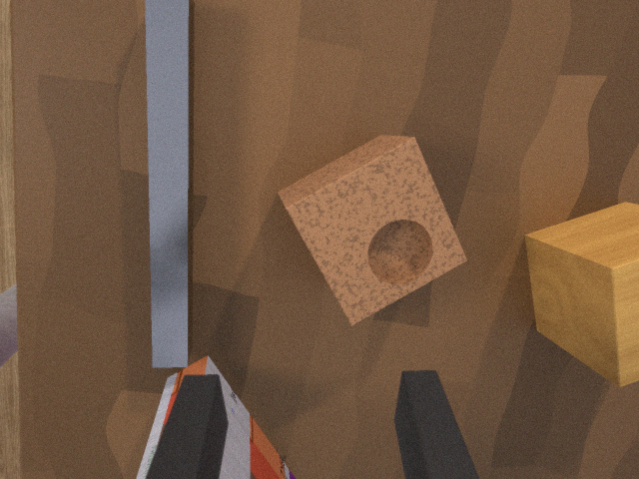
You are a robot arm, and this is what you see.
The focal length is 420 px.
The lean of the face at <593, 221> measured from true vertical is 0 deg.
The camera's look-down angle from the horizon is 72 deg.
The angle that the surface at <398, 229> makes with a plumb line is 90 deg.
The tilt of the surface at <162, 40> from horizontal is 0 deg.
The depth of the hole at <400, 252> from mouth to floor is 9 mm.
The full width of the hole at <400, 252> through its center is 31 mm.
